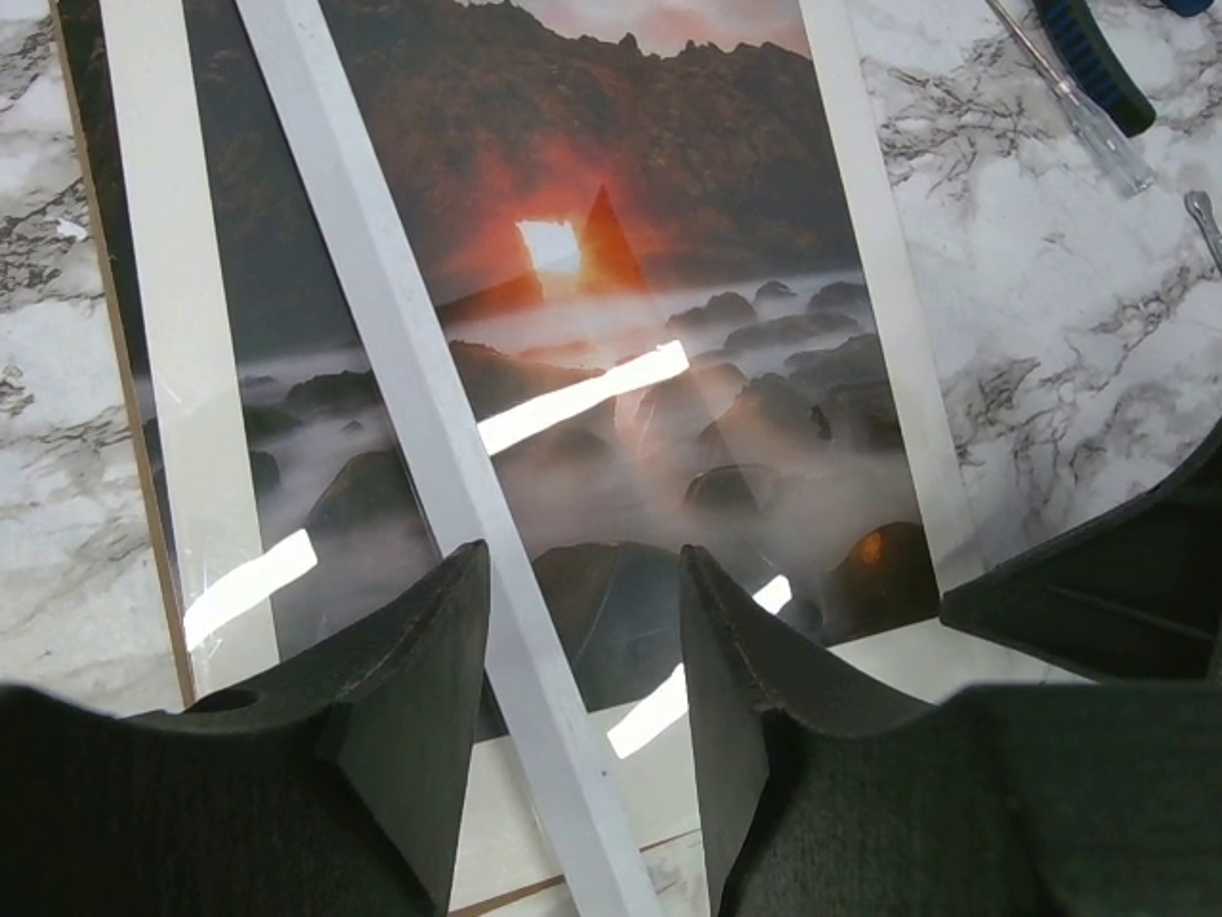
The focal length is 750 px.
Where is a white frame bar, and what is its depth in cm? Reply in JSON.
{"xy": [562, 753], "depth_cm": 26.2}
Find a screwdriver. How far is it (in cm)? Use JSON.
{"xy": [1104, 142], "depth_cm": 38.7}
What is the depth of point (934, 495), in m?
0.323
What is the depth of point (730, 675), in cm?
8.6
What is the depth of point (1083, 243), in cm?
37.3
